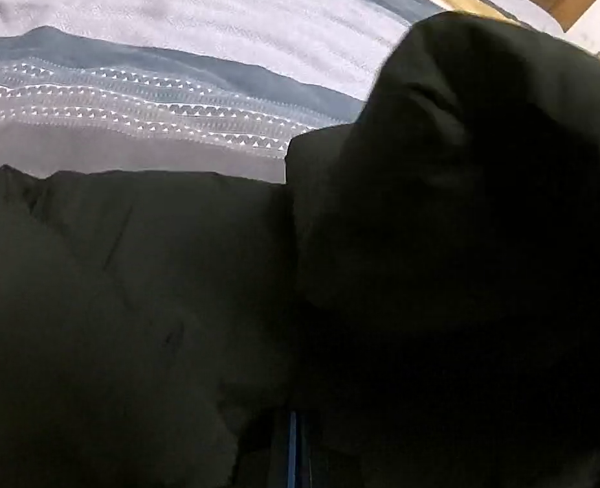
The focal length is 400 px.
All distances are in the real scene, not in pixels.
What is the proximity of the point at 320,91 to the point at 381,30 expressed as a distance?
24.1 cm

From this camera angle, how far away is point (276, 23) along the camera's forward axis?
361 millimetres

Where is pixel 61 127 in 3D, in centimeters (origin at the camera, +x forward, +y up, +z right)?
(19.5, 7.3, -13.5)

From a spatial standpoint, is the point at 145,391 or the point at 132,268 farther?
the point at 132,268

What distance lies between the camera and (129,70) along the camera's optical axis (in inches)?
9.49

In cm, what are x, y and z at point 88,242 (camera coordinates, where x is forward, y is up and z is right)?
(13.1, 0.3, -7.6)

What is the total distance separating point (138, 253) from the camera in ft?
0.440

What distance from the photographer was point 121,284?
124mm

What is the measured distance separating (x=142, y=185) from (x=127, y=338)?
69mm

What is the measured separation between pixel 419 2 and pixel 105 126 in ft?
2.386

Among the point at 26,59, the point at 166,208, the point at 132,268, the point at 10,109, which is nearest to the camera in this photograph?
the point at 132,268

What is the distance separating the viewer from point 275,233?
157mm

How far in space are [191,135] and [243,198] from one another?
8.6 centimetres

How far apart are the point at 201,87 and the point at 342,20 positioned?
0.889 feet

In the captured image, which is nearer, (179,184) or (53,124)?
(179,184)

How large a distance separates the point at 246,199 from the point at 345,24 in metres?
0.370

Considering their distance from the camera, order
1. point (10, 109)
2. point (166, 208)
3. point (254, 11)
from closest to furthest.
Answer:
point (166, 208) → point (10, 109) → point (254, 11)

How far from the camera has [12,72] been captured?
0.204 meters

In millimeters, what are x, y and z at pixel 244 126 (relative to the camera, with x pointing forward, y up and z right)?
(249, 77, -35)

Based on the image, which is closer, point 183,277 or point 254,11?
point 183,277

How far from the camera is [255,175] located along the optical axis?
0.749 ft

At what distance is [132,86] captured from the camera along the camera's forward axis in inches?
9.19

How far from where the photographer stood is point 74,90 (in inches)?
8.43
